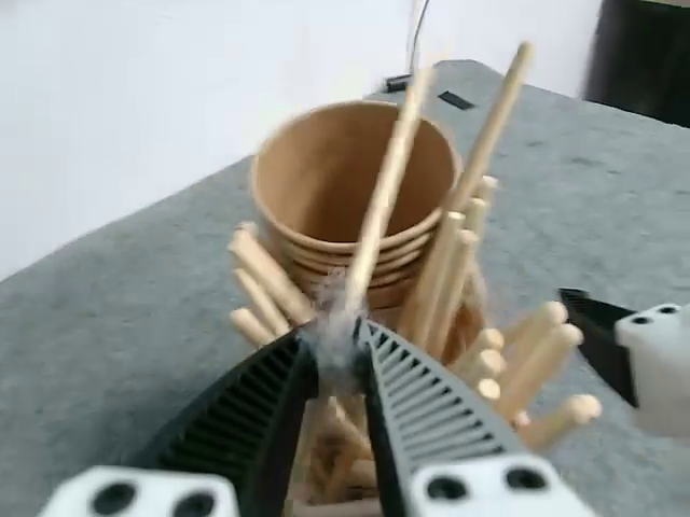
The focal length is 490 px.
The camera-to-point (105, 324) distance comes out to 419mm.
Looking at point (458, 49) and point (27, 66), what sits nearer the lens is point (27, 66).
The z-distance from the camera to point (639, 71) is 1171mm.
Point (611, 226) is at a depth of 447mm.
